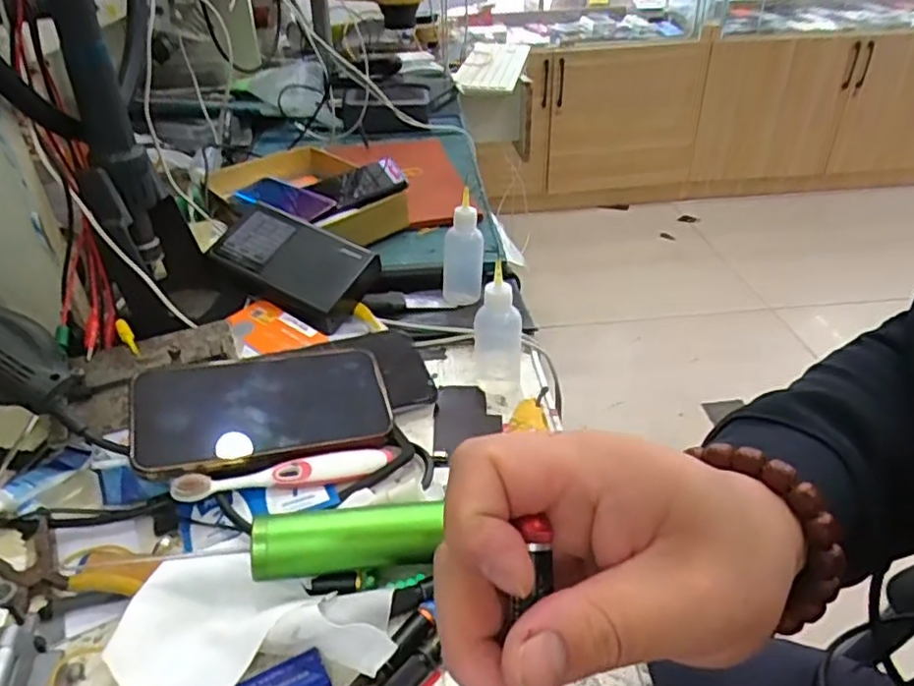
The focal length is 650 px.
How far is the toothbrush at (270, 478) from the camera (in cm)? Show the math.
Opposite edges: (169, 492), (393, 459)
Real span across the view ≈ 14.2 cm
Span in the image = √((393 - 169)² + (492 - 459)²) = 226 px
Depth = focal length × real span / span in the image = 650 × 14.2 / 226 = 40.8 cm
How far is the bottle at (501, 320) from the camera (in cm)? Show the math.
Opposite edges: (497, 259), (497, 395)
Real span across the view ≈ 10.1 cm
Span in the image = 395 - 259 = 136 px
Depth = focal length × real span / span in the image = 650 × 10.1 / 136 = 48.3 cm
